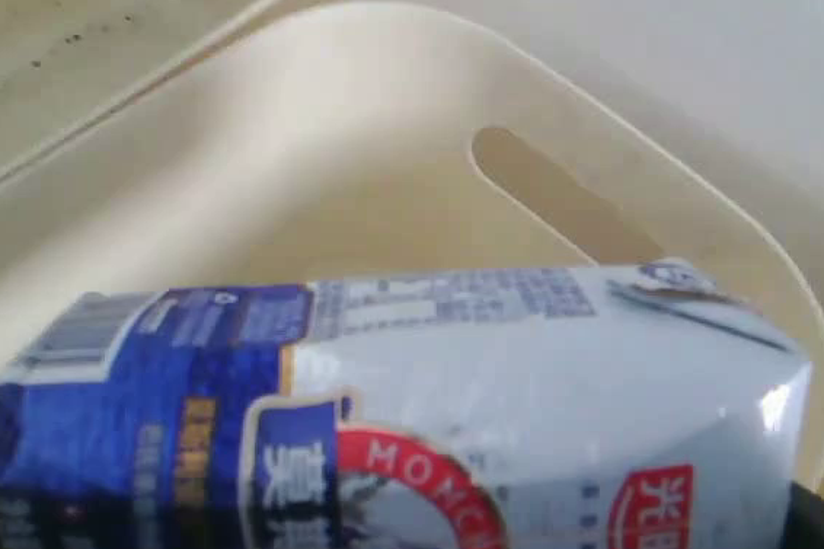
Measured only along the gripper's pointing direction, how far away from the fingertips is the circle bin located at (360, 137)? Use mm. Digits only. 136
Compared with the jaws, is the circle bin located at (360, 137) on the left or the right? left
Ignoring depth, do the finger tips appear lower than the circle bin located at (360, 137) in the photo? yes
